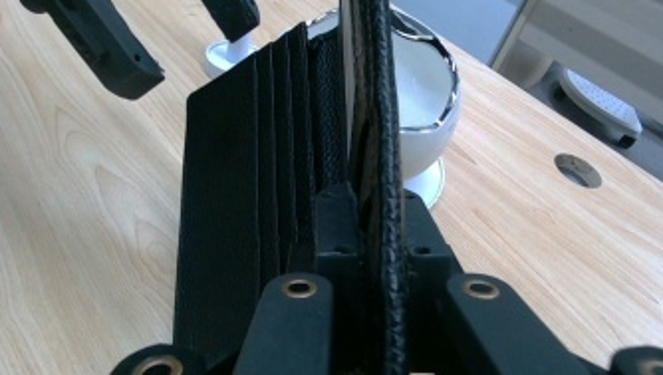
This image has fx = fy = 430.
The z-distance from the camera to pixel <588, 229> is 0.371 metres.
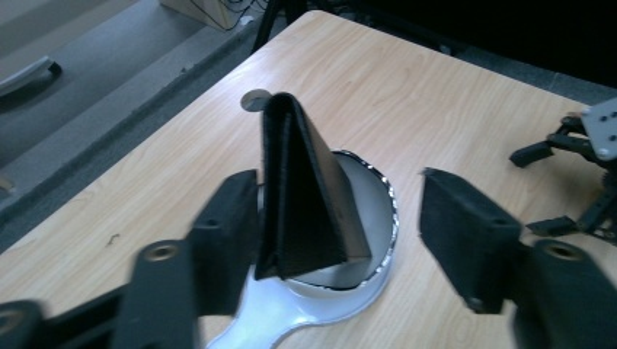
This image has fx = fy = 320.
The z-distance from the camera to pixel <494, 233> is 0.068 metres.
